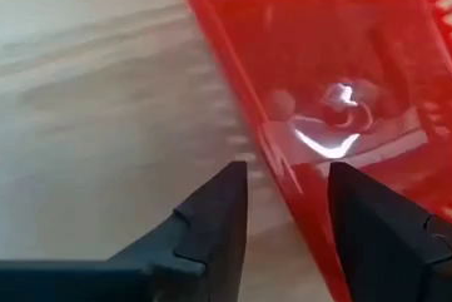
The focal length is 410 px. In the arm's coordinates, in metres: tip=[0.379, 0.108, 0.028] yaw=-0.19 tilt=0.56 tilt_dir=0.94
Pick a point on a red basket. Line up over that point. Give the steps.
Red basket: pixel (428, 62)
Where the gripper would land: (256, 179)
Error right in the picture ≈ 0.074 m
Error up in the picture ≈ 0.049 m
Picture right, in the arm's axes = (cos(yaw), sin(yaw)) = (cos(-0.19), sin(-0.19)) = (0.982, -0.189)
Picture up, in the arm's axes = (-sin(yaw), cos(yaw)) = (0.189, 0.982)
Move = error right * picture right + error up * picture up = 0.074 * (0.982, -0.189) + 0.049 * (0.189, 0.982) = (0.082, 0.034) m
New position = tip + move = (0.379, 0.108) + (0.082, 0.034) = (0.461, 0.142) m
Distance to move = sqrt(0.082^2 + 0.034^2) = 0.089 m
Lined up already (within 0.02 m)? 0.089 >= 0.02, so no
